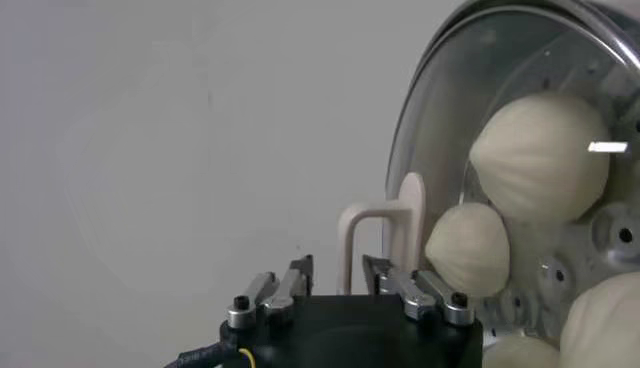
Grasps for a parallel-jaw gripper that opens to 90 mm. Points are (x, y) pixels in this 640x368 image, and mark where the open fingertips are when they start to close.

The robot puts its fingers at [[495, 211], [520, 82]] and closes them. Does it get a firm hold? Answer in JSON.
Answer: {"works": false, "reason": "slips"}

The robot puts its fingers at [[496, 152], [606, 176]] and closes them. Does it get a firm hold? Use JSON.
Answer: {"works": true}

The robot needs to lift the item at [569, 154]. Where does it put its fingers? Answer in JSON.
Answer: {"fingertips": [[511, 223], [542, 83]]}

